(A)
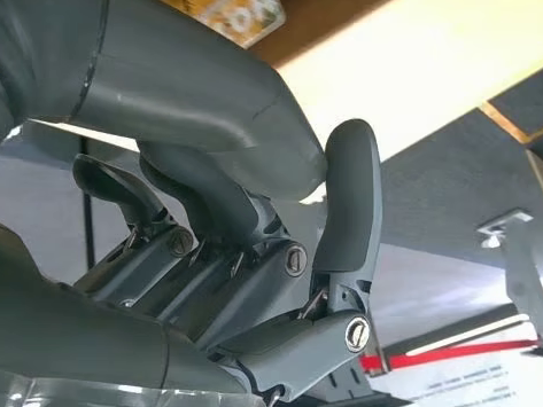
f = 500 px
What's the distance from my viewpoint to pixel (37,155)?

roughly 1.75 metres

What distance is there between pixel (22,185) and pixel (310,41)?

roughly 1.89 metres

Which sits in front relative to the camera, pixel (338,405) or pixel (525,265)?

pixel (338,405)

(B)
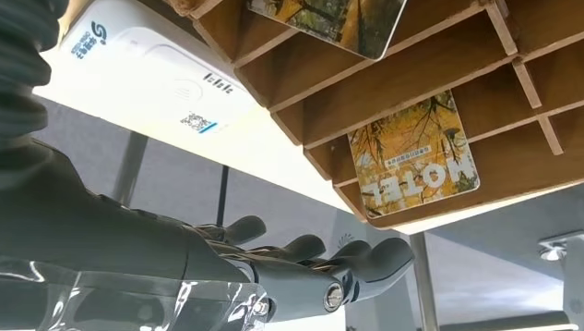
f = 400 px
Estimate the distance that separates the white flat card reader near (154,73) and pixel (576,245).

roughly 3.61 metres

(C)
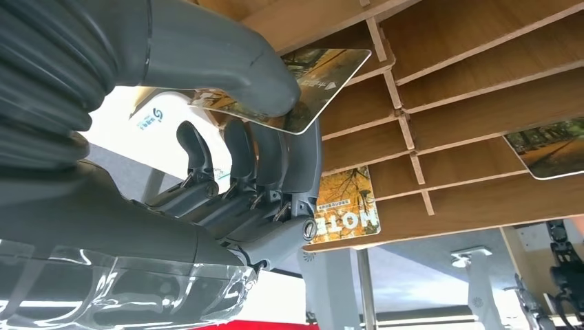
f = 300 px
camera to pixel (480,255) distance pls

roughly 3.06 metres

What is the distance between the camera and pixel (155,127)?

roughly 0.27 metres

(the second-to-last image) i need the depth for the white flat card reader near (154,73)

roughly 0.27 metres

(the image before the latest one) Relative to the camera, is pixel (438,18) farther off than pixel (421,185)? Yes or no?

no

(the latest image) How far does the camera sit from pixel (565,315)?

roughly 1.62 metres

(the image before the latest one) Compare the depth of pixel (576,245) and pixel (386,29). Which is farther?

pixel (576,245)

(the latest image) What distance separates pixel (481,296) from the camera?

roughly 2.89 metres

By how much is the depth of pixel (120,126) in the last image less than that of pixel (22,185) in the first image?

1.58 metres

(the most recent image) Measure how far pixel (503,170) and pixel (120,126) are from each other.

roughly 0.33 metres

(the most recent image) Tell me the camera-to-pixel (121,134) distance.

roughly 0.31 metres

